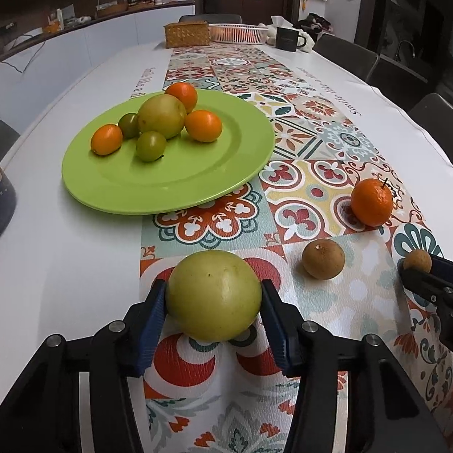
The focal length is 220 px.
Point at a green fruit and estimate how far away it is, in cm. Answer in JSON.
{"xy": [214, 292], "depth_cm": 9.1}
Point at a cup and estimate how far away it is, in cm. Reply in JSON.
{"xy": [291, 45], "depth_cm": 58.4}
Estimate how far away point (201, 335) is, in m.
0.09
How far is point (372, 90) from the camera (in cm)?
41.6
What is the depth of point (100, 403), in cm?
4.0
